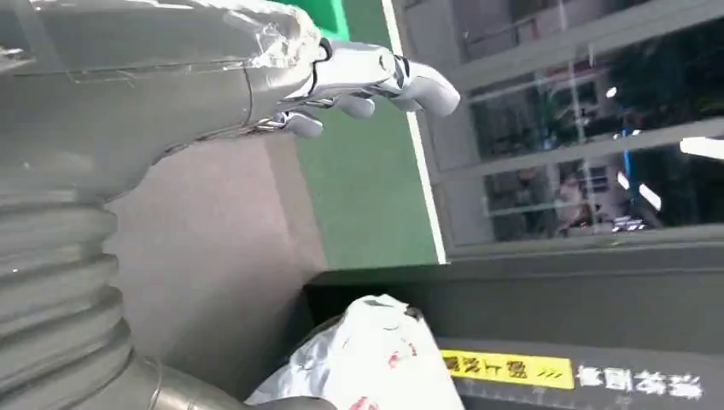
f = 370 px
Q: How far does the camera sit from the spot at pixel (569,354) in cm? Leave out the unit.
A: 22.9
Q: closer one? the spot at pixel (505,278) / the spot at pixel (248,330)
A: spot at pixel (505,278)
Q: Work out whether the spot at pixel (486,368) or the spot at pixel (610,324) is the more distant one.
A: spot at pixel (486,368)
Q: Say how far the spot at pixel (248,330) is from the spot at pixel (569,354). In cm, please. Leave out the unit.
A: 22.3
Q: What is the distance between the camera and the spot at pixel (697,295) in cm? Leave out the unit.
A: 19.1
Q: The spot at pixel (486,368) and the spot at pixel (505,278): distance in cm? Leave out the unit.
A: 7.2
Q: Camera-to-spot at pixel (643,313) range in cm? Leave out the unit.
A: 20.4
